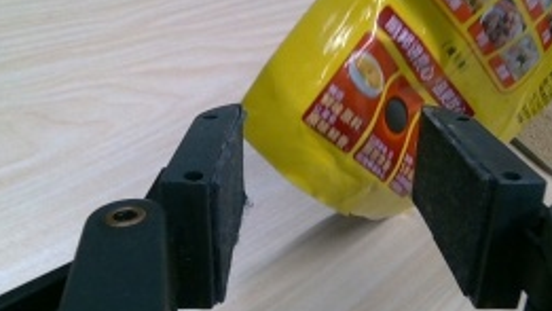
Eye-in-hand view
What's the distance from my viewpoint to point <123, 96>? -> roughly 0.223 m
Point <373, 26> — depth? -> roughly 0.122 m
Say the depth of point <115, 223>. -> roughly 0.072 m
Can you tell if point <227, 307> is more than 0.09 m away from the camera? (yes/no) -> yes
is point <191, 155> behind point <335, 92> depth-wise
(yes/no) -> no
Range to point <548, 111>? -> roughly 0.241 m
